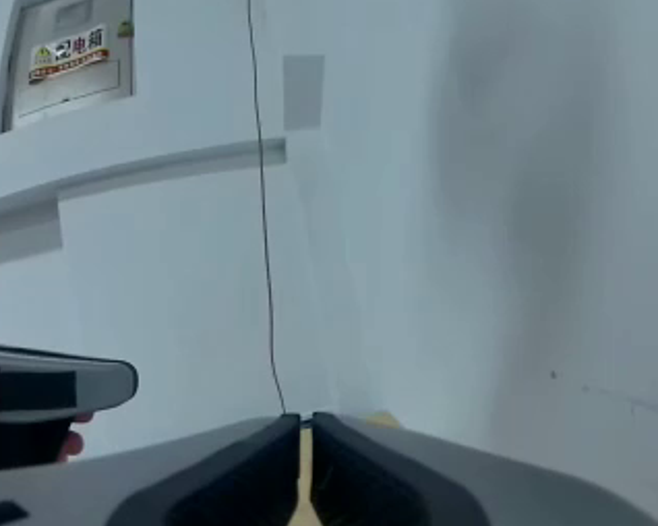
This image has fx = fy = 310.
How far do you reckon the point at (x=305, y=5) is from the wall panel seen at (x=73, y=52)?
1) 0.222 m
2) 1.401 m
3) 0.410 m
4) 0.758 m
4) 0.758 m
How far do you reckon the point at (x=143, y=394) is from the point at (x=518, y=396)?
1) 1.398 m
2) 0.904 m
2) 0.904 m
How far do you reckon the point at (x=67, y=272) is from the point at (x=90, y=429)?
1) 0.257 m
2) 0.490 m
2) 0.490 m
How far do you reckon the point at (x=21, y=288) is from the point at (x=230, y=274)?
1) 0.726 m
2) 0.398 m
1) 0.726 m
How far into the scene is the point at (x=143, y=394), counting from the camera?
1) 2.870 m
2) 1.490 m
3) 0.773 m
3) 0.773 m
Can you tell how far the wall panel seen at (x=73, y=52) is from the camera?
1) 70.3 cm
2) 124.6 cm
1) 70.3 cm
